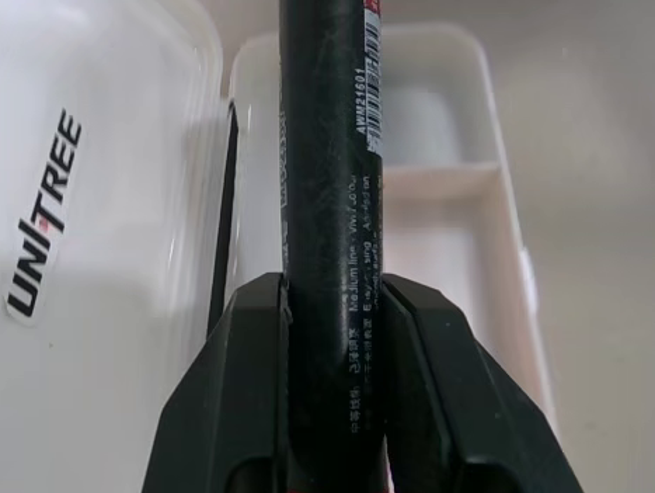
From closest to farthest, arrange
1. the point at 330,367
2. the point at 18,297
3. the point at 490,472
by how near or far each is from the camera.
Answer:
1. the point at 490,472
2. the point at 330,367
3. the point at 18,297

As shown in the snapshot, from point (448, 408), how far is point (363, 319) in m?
0.03

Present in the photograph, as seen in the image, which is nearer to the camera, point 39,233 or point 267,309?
point 267,309

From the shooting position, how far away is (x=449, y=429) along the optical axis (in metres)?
0.06

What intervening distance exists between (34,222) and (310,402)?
0.08m

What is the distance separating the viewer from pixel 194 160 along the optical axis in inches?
7.38

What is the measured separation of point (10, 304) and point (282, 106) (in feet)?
0.25

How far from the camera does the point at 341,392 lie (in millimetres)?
84

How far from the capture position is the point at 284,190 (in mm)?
95

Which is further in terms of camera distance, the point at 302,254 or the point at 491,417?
the point at 302,254

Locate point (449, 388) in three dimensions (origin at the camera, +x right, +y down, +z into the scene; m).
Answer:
(0.014, 0.017, 0.065)

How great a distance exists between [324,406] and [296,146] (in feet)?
0.14

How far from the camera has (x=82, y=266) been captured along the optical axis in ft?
0.45

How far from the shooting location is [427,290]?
0.298 ft

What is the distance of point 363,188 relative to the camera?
91 millimetres

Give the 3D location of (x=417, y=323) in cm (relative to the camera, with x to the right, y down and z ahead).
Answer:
(1.2, 1.1, 7.7)

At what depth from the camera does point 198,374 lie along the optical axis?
0.221 feet

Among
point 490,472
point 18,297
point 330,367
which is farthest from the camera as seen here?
point 18,297

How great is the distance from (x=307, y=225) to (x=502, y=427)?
0.04 m

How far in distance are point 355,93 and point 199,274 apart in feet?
0.32

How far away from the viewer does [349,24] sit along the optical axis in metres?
0.09

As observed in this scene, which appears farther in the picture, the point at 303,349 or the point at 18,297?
the point at 18,297

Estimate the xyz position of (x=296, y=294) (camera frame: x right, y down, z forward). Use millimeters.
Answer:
(-5, 8, 88)
